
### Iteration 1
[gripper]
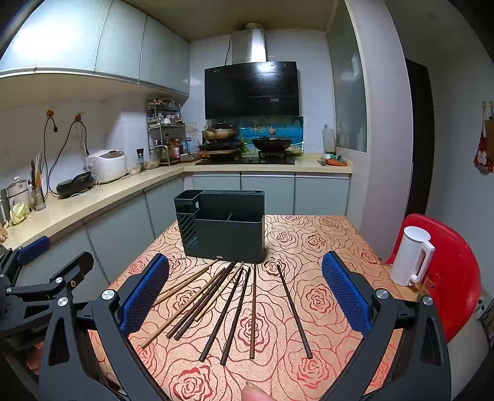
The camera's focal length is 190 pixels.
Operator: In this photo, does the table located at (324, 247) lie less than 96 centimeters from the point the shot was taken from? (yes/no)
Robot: yes
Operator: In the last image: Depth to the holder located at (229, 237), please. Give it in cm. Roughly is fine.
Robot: 44

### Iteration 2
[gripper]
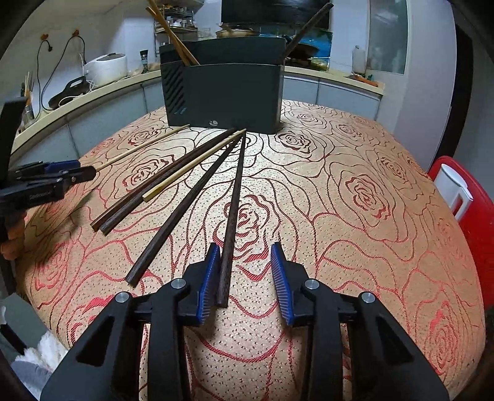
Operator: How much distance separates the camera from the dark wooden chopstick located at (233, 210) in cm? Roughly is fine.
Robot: 16
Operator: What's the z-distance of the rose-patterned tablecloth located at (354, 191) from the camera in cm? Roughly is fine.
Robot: 19
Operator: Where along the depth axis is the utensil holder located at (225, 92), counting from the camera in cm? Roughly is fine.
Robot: 26
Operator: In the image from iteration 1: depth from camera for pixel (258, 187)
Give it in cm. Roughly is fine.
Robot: 129
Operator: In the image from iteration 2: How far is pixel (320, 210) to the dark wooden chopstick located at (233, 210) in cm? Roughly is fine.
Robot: 8

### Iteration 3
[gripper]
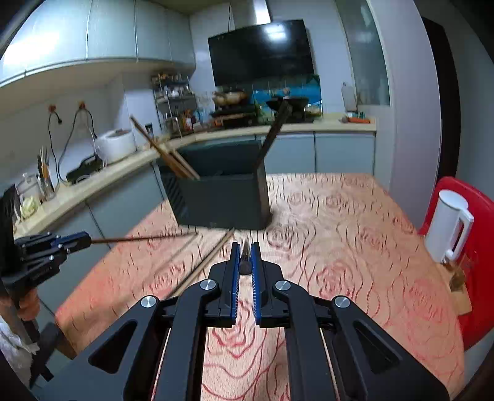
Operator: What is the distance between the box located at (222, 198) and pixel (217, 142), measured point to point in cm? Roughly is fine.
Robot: 99

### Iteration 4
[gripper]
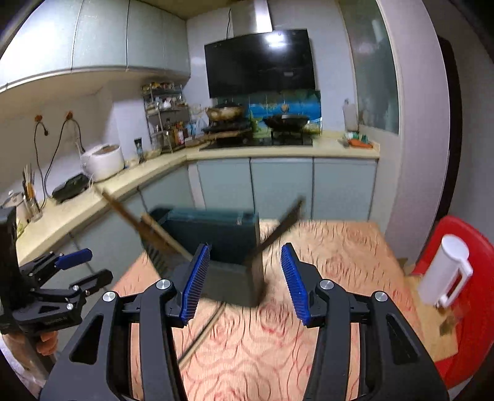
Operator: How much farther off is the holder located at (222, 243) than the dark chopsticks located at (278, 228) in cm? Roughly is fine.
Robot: 11
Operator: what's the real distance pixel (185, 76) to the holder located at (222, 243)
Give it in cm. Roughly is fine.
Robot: 169
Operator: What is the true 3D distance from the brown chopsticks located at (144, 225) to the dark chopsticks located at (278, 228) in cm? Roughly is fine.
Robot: 20
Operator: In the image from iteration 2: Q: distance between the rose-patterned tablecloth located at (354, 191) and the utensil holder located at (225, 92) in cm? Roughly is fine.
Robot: 23
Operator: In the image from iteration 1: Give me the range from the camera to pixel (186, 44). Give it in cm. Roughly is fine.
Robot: 141
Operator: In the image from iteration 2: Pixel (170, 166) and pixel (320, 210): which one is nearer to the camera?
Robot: pixel (320, 210)
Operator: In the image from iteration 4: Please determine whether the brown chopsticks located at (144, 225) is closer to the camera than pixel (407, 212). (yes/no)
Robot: yes
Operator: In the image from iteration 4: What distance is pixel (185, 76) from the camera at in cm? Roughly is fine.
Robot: 138
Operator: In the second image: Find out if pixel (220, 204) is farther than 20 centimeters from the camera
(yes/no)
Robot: no
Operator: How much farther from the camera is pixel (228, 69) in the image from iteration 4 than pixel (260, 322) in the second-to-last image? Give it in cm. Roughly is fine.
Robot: 118
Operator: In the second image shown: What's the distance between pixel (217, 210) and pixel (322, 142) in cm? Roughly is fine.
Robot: 22
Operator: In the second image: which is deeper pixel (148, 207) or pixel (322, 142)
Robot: pixel (322, 142)
